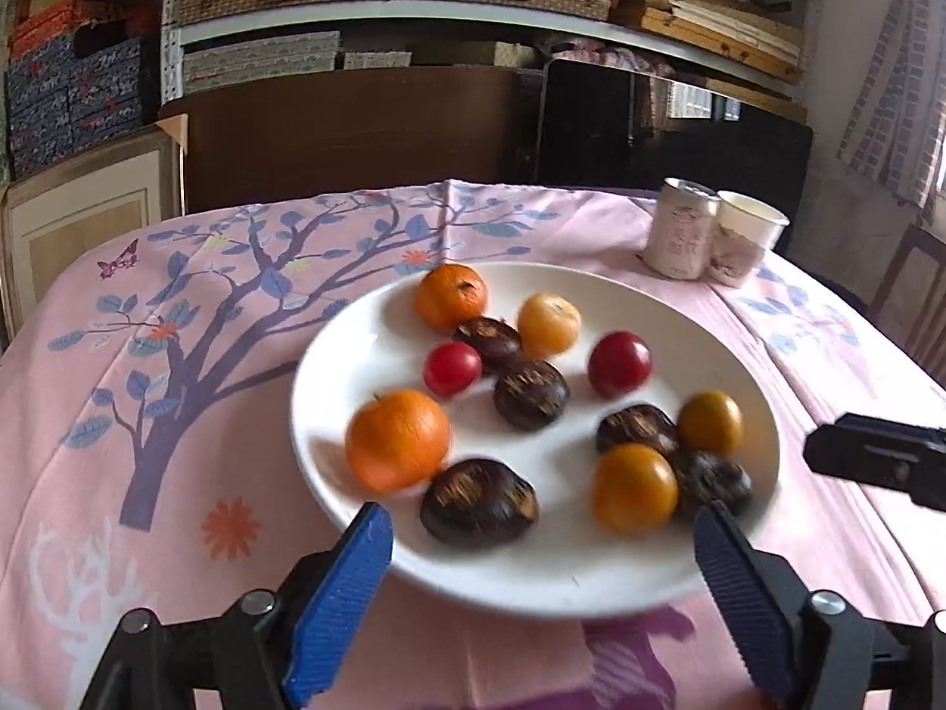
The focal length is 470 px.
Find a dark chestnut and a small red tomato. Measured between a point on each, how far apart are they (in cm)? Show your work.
Dark chestnut: pixel (474, 504), depth ≈ 17.6 cm
Small red tomato: pixel (453, 364), depth ≈ 24.0 cm
Difference in the image plane ≈ 6.1 cm
Depth difference = 24.0 − 17.6 = 6.4 cm
Distance = √(difference in the image plane² + depth difference²) = √(6.1² + 6.4²) = 8.8 cm
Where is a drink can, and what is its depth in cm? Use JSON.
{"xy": [684, 217], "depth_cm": 39.6}
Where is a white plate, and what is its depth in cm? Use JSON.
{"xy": [571, 569], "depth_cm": 18.2}
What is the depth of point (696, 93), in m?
1.03
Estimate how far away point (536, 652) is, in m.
0.16
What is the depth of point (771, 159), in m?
1.22
